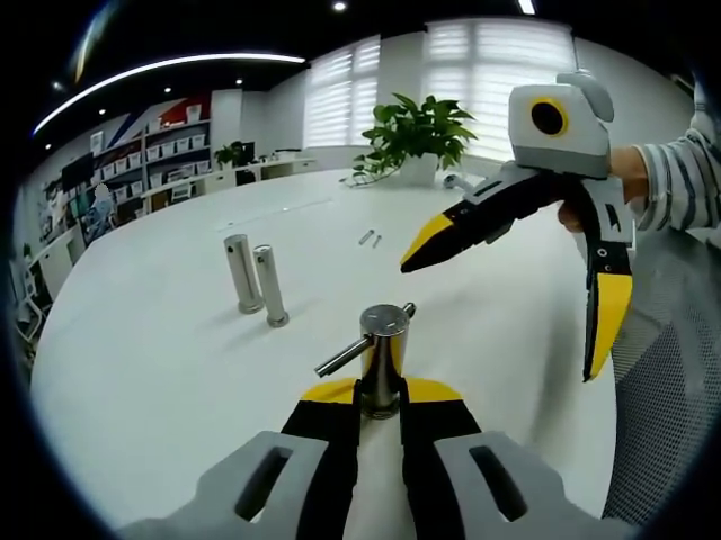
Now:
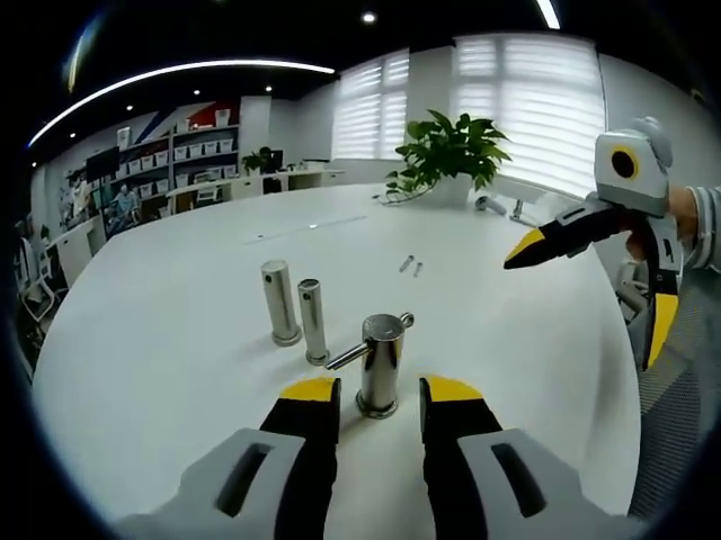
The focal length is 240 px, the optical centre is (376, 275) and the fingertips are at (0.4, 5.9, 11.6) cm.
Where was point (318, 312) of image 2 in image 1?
[272, 273]
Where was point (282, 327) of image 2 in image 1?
[246, 296]
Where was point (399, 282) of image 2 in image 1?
[358, 254]
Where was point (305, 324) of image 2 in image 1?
[262, 287]
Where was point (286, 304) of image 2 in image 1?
[248, 272]
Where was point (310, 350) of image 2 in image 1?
[270, 313]
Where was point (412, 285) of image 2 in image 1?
[371, 256]
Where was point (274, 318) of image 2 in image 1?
[238, 288]
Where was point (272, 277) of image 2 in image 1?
[233, 247]
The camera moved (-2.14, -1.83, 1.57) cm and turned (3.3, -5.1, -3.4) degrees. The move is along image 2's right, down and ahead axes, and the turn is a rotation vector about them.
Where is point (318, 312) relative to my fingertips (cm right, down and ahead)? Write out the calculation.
Match in image 1: (272, 273)
Lens distortion: small
With the camera's turn undone = (272, 273) rotated by (-3.3, 5.1, 3.4) degrees = (296, 281)
Parallax in y = 281 - 312 = -31 px
Pixels from centre = 281 - 275 = 6 px
Depth = (focal length · move down - pixels from centre · move ahead) / parallax = (240 · (-1.83) - 6 · 1.57) / (-31) = (-439.2 - 9.42) / (-31) = -448.62 / (-31) = 14.5 cm
Right of the camera = (x - centre x) · depth / focal length = (318 - 376) · 14.5 / 240 = -3.5 cm
Down from the camera = (y - centre y) · depth / focal length = (312 - 275) · 14.5 / 240 = 2.2 cm
From the fingertips = (right, down, depth) - fingertips = (-3.5, 2.2, 14.5) - (0.4, 5.9, 11.6) = (-3.9, -3.7, 2.9) cm
Between the fingers? no
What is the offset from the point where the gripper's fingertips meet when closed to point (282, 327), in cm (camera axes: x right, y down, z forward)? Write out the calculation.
Match in image 1: (246, 296)
Lens distortion: too large to triangulate
Estimated depth ≈ 17.0 cm
Right of the camera ≈ -7.2 cm
Down from the camera ≈ 4.0 cm
From the fingertips = (right, down, depth) - fingertips = (-7.2, 4.0, 17.0) - (0.4, 5.9, 11.6) = (-7.6, -1.9, 5.4) cm
Between the fingers? no
